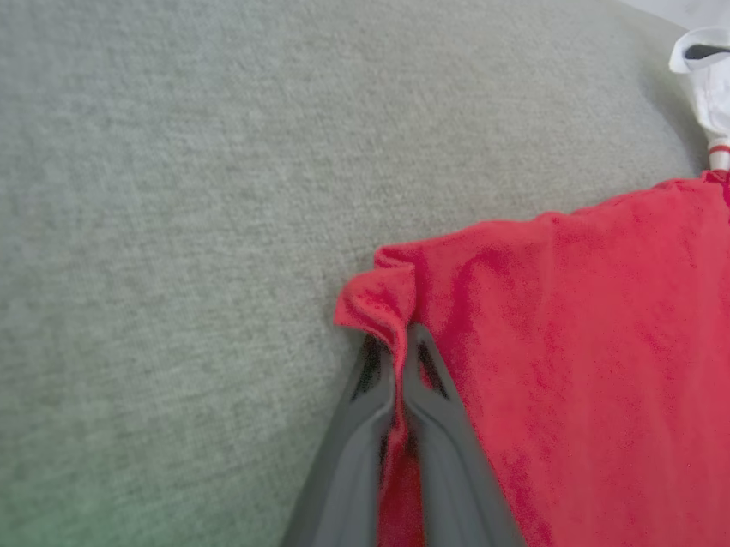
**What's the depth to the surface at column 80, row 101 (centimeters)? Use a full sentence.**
The surface at column 80, row 101 is at a depth of 9.1 cm.

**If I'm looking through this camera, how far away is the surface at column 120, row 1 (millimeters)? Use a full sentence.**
The camera sees the surface at column 120, row 1 at a depth of 106 mm.

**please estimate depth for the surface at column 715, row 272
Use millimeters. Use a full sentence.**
Relative to the camera, the surface at column 715, row 272 sits at a depth of 175 mm.

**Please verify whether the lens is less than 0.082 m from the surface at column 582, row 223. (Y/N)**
N

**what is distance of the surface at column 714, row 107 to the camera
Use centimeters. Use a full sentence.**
In this image, the depth of the surface at column 714, row 107 is roughly 22.0 cm.

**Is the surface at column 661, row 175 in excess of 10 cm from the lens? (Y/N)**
Y

